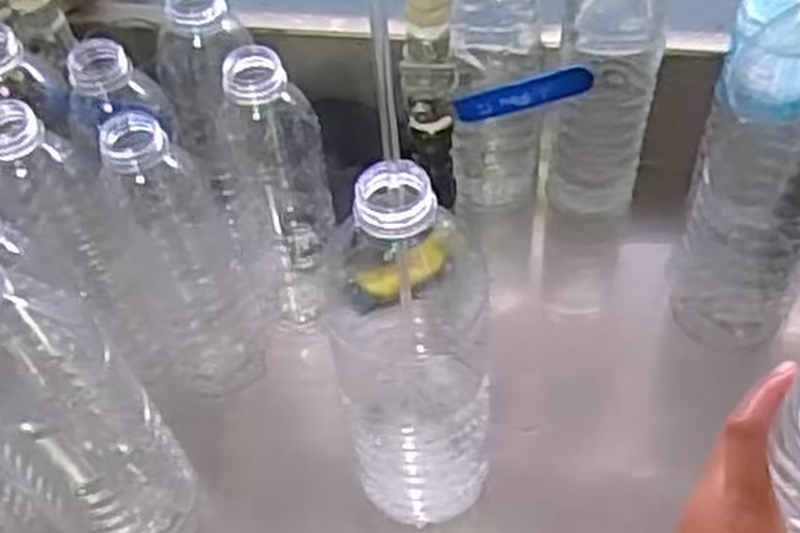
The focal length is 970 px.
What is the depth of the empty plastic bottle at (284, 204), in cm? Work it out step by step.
Endpoints: (257, 45), (303, 330)
Real size ~ 17.5 cm
Size in the image = sqrt((303 - 257)**2 + (330 - 45)**2) = 289 px
Distance from the camera = focal length * real size / size in the image = 970 * 17.5 / 289 = 58.7 cm
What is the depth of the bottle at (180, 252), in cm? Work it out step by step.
Endpoints: (135, 110), (236, 390)
Real size ~ 17.6 cm
Size in the image = sqrt((236 - 135)**2 + (390 - 110)**2) = 298 px
Distance from the camera = focal length * real size / size in the image = 970 * 17.6 / 298 = 57.3 cm
